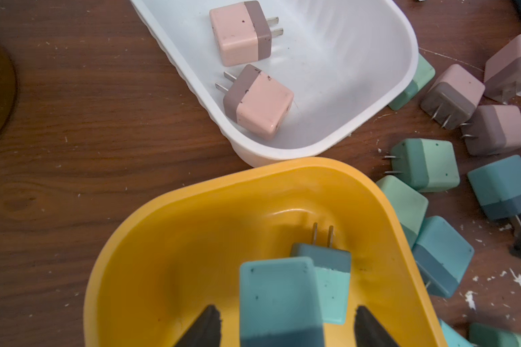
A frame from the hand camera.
Q: In the picture from the camera on the wrist, what's the up/down difference between the teal plug at (x=423, y=159) and the gripper's direction line?
A: up by 1.7 centimetres
Q: is it lined up with the yellow bin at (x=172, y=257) within 5.1 centimetres or not
Answer yes or no.
A: no
Q: Tell me whether the jaws would still fall short of the teal plug at (x=423, y=159) once pushed 6 centimetres along their axis. Answer yes or no.
A: yes
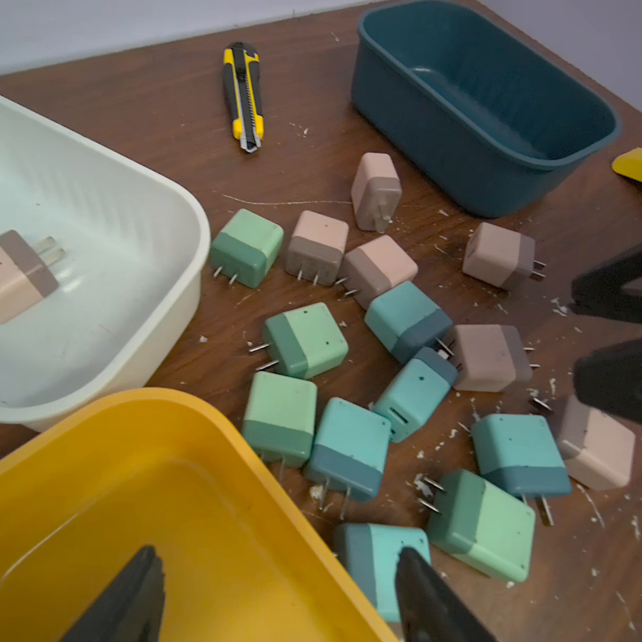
Q: is it lined up with the teal-blue cube plug at (x=417, y=391) within 4 centimetres or not
Answer yes or no.
A: no
Q: Tell me whether the jaws would still fall short of the yellow bin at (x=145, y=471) once pushed 19 centimetres along their axis. Answer yes or no.
A: no
